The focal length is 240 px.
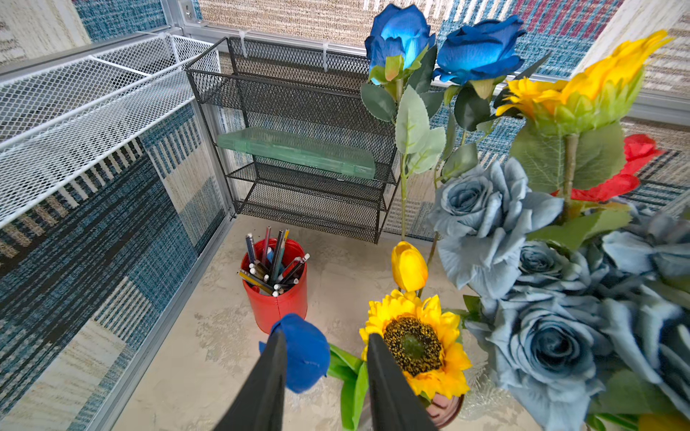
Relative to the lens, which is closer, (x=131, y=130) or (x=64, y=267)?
(x=131, y=130)

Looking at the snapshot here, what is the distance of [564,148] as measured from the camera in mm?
184

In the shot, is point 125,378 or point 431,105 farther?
point 125,378

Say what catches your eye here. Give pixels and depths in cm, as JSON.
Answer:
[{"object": "yellow tulip bud", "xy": [409, 265], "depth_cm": 22.4}, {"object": "small sunflower", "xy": [414, 342], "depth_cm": 21.5}]

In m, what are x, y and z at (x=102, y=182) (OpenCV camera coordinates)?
(-0.335, -0.037, 0.350)

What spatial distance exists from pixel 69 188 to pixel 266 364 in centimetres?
40.1

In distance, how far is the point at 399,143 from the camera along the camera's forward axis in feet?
0.76

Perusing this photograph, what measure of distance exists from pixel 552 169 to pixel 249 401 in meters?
0.25

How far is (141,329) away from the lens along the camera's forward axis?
47.2 cm

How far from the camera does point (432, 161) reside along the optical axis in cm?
22.4

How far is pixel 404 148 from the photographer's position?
227mm

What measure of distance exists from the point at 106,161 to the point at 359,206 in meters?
0.46

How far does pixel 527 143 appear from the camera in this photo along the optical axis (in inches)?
7.98

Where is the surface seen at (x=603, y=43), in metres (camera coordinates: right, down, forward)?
(0.384, -0.220, 0.342)

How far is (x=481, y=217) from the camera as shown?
0.17m

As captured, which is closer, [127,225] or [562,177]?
[562,177]

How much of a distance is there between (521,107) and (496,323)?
15.4 centimetres

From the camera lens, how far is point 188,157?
52.1 cm
